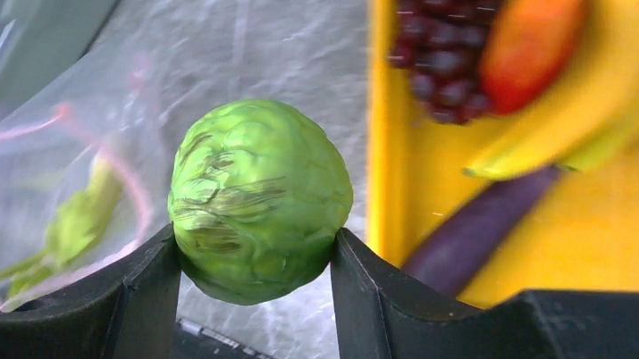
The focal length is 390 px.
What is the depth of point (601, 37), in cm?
24.5
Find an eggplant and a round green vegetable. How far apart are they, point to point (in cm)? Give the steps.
Eggplant: pixel (452, 253), depth ≈ 30.2 cm
Round green vegetable: pixel (260, 198), depth ≈ 11.0 cm
Difference across the image ≈ 15.1 cm
Depth difference = 30.2 - 11.0 = 19.2 cm
Distance = √(difference across the image² + depth difference²) = √(15.1² + 19.2²) = 24.4 cm
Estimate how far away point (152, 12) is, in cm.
54.4
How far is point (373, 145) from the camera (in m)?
0.322
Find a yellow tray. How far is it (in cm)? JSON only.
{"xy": [576, 247], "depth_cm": 30.0}
